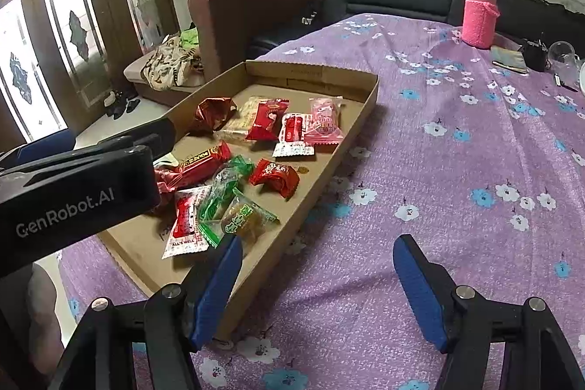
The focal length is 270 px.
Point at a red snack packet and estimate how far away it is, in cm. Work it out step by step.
Pixel: (281, 177)
Edges: (254, 168), (296, 186)
Span in the image = √((296 − 254)² + (186 − 168)²) = 46 px
Actual span ≈ 4.0 cm
Distance from the camera = focal length × actual span ÷ span in the image = 270 × 4.0 ÷ 46 = 23.5 cm
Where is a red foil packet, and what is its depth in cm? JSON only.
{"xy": [324, 132], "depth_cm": 25.1}
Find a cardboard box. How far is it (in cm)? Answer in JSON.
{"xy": [136, 242], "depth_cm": 18.9}
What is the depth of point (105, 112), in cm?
221.8
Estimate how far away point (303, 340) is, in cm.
13.7
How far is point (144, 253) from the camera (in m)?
0.182
